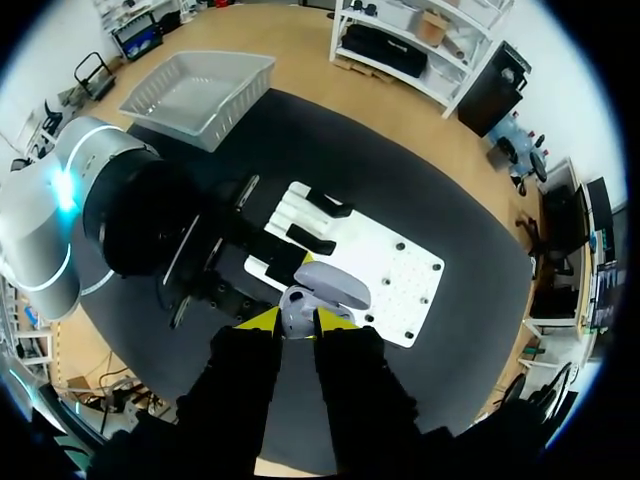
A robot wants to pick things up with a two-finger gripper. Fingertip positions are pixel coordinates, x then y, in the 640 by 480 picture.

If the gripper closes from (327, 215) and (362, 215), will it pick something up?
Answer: No

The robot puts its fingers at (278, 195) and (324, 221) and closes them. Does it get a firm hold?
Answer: No

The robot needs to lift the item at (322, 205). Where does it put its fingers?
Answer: [[321, 219], [332, 196]]

